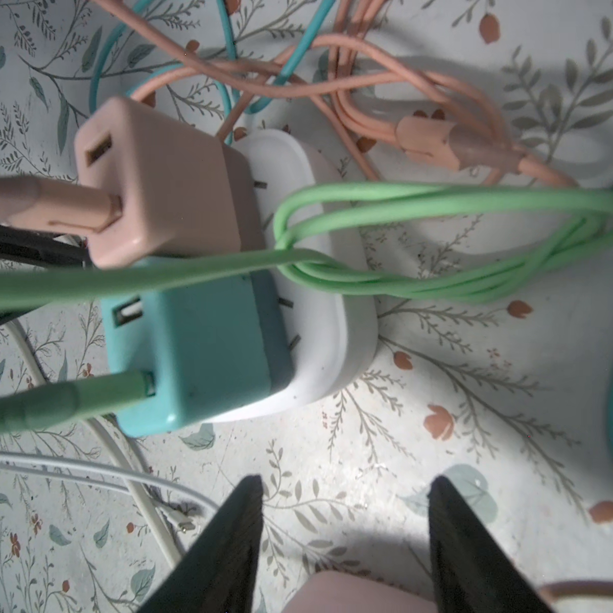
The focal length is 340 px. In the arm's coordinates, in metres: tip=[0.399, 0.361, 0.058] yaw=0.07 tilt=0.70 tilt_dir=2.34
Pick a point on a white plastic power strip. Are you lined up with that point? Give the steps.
White plastic power strip: at (330, 322)
Where the gripper would land if lowered straight down: (397, 441)
Error right in the picture ≈ -0.012 m
Error up in the picture ≈ 0.044 m
Picture right, in the arm's axes = (cos(yaw), sin(yaw)) = (cos(0.07), sin(0.07)) = (0.998, 0.070)
Picture up, in the arm's axes = (-sin(yaw), cos(yaw)) = (-0.070, 0.998)
Move = error right × picture right + error up × picture up = -0.012 × (0.998, 0.070) + 0.044 × (-0.070, 0.998) = (-0.015, 0.043) m
Goal = tip + move = (0.399, 0.361) + (-0.015, 0.043) = (0.384, 0.404) m
Distance to move = √((-0.015)² + 0.043²) = 0.046 m
Lined up (within 0.02 m)? 0.046 ≥ 0.02, so no
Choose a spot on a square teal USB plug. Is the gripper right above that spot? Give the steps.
Square teal USB plug: at (201, 335)
Where the gripper would land if lowered straight down: (397, 441)
Error right in the picture ≈ -0.029 m
Error up in the picture ≈ 0.041 m
Picture right, in the arm's axes = (cos(yaw), sin(yaw)) = (cos(0.07), sin(0.07)) = (0.998, 0.070)
Picture up, in the arm's axes = (-sin(yaw), cos(yaw)) = (-0.070, 0.998)
Move = error right × picture right + error up × picture up = -0.029 × (0.998, 0.070) + 0.041 × (-0.070, 0.998) = (-0.032, 0.039) m
Goal = tip + move = (0.399, 0.361) + (-0.032, 0.039) = (0.367, 0.400) m
Distance to move = √((-0.032)² + 0.039²) = 0.050 m
Lined up (within 0.02 m)? 0.050 ≥ 0.02, so no
